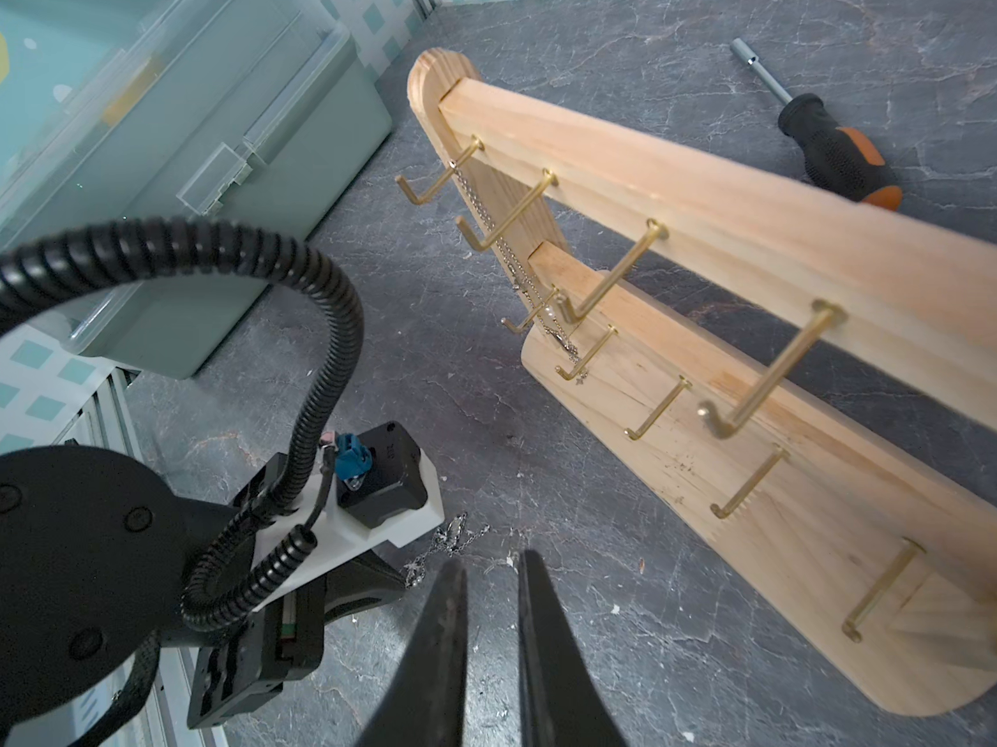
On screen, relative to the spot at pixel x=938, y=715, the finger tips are higher.
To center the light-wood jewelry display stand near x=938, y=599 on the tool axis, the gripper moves 180 millimeters right and 72 millimeters down.
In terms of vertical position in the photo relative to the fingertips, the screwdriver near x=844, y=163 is further up.
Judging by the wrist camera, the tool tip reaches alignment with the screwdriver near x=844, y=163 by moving up.
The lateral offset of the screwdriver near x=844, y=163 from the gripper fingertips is 205 millimeters right.
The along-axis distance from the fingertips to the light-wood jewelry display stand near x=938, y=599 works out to 52 millimeters.
